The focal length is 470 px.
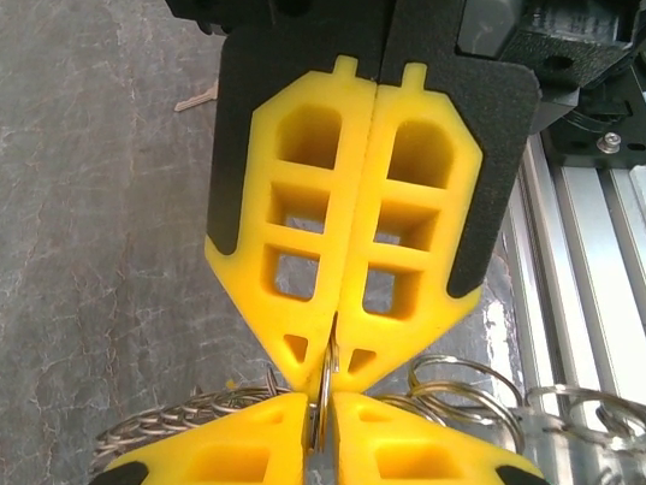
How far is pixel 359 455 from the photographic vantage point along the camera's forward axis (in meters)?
0.067

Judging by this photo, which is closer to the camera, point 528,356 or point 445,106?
point 445,106

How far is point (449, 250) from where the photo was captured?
8.2 cm

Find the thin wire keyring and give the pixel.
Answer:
(323, 388)

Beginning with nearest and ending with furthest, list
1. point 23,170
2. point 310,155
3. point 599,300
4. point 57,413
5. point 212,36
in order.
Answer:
point 310,155
point 57,413
point 599,300
point 23,170
point 212,36

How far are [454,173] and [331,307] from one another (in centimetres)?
3.2

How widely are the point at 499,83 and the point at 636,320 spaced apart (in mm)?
230

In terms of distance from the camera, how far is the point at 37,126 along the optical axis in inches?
12.81

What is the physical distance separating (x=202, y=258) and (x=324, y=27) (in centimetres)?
21.0

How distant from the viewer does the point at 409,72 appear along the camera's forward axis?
7.5 centimetres

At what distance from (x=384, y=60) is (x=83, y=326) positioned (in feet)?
0.763

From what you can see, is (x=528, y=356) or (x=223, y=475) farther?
(x=528, y=356)

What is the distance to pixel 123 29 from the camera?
1.257 ft

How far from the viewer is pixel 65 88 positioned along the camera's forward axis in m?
0.346

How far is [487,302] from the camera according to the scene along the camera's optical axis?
25.4cm

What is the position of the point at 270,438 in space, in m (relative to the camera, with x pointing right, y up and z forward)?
(-0.008, -0.030, 0.072)

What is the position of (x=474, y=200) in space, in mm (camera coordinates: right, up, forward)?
(25, 7, 79)

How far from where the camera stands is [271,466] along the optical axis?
0.212 feet
